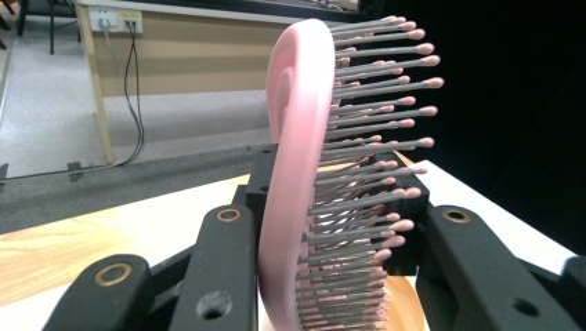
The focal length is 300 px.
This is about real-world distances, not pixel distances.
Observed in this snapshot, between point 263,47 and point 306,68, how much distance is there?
155.3 cm

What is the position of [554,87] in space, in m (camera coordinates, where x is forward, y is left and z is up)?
(0.872, -0.768, 0.229)

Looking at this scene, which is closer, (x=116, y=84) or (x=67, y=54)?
(x=116, y=84)

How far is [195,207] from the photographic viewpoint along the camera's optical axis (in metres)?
0.37

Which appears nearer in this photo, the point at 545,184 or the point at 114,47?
the point at 545,184

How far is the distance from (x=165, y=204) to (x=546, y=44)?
1098mm

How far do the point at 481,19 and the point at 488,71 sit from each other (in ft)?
0.55

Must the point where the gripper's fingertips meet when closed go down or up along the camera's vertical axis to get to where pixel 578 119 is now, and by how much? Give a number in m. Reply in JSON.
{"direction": "up", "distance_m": 0.134}

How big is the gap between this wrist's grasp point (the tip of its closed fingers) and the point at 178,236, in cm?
27.1

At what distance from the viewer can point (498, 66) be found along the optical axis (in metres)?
0.97

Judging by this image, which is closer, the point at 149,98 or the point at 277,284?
the point at 277,284

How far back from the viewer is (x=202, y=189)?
0.41 m

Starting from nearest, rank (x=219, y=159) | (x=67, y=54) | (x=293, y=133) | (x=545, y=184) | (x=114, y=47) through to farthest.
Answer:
1. (x=293, y=133)
2. (x=545, y=184)
3. (x=114, y=47)
4. (x=219, y=159)
5. (x=67, y=54)

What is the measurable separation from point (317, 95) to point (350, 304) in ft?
0.21

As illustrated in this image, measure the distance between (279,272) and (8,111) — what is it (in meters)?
2.26

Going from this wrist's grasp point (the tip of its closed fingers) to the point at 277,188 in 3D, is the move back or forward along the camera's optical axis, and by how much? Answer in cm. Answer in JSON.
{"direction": "back", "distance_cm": 4.4}

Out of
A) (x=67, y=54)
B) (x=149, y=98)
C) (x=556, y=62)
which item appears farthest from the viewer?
(x=67, y=54)

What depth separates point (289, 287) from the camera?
7.2 centimetres

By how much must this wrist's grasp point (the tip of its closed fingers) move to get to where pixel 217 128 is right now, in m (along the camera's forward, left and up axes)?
(1.738, 0.474, 0.228)

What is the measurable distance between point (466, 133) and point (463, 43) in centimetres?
31.3

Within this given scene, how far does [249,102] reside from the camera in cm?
222.6

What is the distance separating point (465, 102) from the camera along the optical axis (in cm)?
106.7

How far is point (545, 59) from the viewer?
87.6cm

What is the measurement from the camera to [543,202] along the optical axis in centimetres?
95.6

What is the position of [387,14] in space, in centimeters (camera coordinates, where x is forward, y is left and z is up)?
(122.5, -38.9, 62.2)

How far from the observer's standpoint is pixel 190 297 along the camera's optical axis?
52 millimetres

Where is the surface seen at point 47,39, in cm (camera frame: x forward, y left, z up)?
(265.8, 219.1, 113.0)
